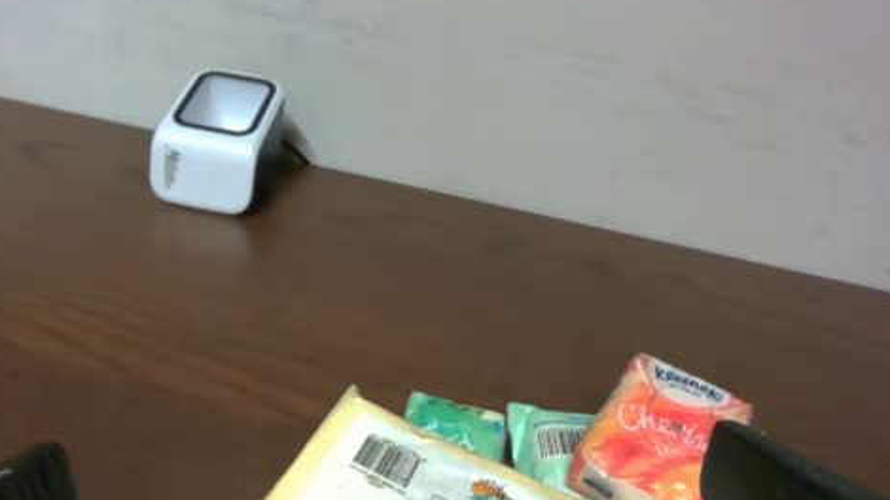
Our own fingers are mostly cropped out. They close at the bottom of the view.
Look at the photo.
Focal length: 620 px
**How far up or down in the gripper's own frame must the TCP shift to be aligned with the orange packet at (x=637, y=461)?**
10.0 cm down

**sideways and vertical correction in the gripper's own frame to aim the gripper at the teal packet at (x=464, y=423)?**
4.2 cm right, 12.3 cm down

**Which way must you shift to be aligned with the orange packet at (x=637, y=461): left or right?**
right

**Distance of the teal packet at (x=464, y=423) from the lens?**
approx. 29.9 cm

